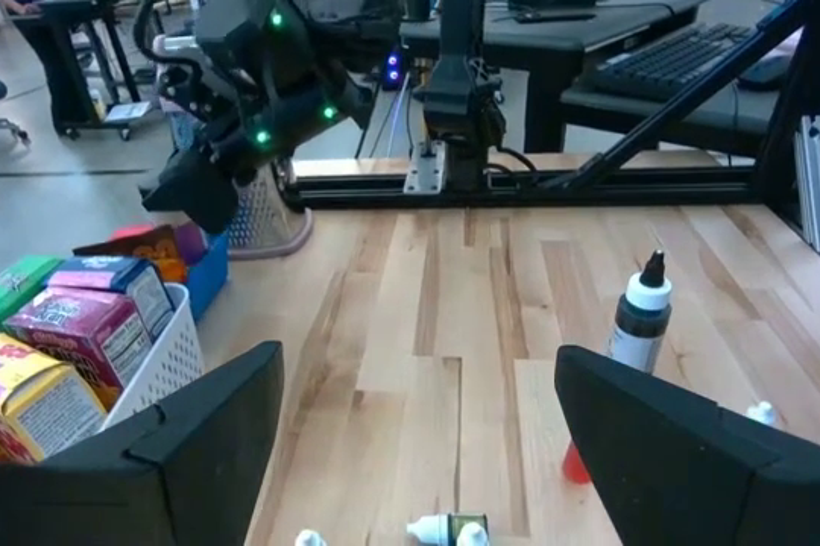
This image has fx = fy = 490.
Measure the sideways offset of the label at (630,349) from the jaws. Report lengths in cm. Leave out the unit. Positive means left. -17.7
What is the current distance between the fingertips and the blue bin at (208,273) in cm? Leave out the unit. 44.6
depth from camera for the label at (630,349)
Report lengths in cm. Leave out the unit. 36.1
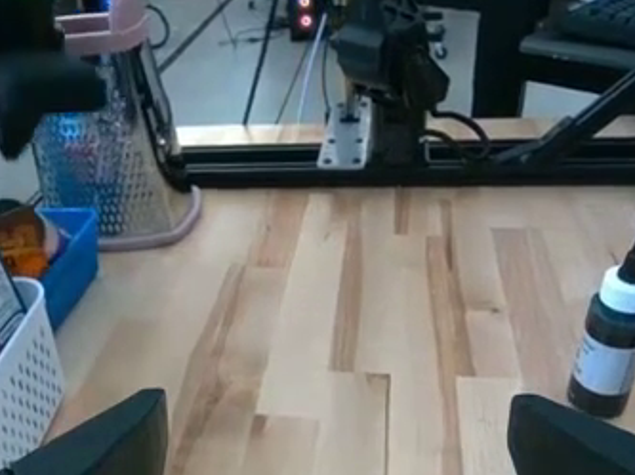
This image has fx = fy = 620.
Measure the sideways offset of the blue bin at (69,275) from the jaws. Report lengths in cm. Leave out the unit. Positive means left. 18.8
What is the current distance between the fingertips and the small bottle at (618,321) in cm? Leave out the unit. 29.1
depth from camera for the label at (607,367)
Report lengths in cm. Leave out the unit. 36.0
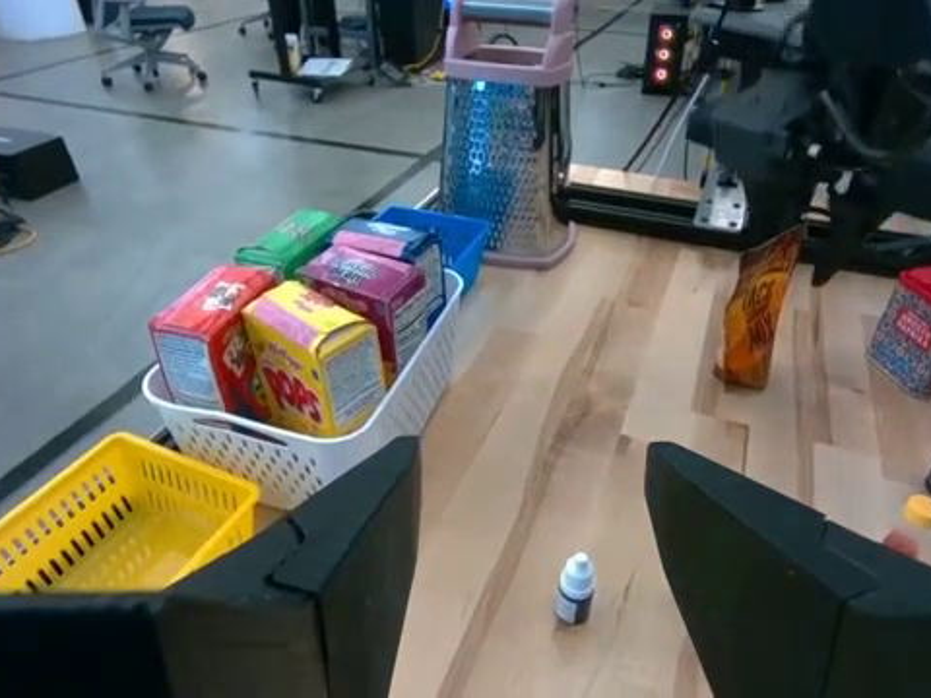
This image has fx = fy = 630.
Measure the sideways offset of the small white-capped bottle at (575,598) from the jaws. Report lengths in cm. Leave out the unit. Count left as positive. -3.9
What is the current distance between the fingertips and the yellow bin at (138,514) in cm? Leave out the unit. 36.8
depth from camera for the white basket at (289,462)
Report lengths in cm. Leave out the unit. 35.0
